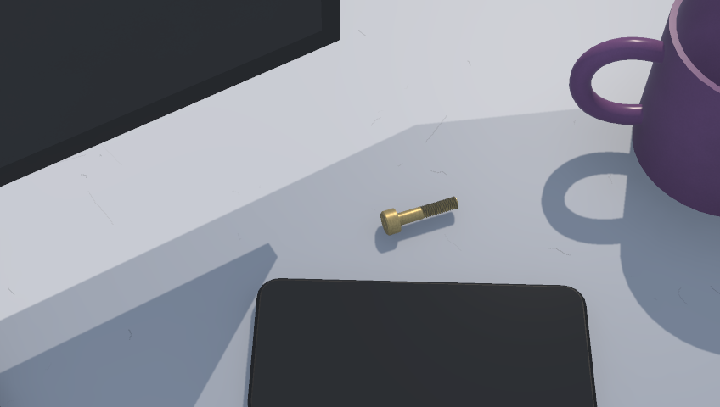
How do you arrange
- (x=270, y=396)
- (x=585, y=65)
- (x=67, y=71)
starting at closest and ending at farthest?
(x=67, y=71)
(x=270, y=396)
(x=585, y=65)

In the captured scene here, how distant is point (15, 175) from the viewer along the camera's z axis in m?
0.43

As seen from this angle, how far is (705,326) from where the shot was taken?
0.48 metres

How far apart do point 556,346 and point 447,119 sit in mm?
134

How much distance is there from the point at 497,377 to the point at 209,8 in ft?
0.61

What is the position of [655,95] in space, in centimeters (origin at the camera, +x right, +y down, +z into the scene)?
(13.2, -4.8, 49.7)

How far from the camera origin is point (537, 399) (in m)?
0.45

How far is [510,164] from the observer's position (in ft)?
1.73

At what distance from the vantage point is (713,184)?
1.622ft

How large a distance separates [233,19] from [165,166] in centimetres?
11.8

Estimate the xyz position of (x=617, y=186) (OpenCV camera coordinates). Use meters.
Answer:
(0.120, -0.008, 0.520)

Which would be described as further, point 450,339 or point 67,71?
point 450,339

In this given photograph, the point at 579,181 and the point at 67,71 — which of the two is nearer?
the point at 67,71

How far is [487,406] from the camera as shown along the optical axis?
447 mm

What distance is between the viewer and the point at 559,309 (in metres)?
0.47

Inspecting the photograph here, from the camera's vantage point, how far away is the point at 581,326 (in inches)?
18.42

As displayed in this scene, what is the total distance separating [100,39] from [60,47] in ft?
0.05

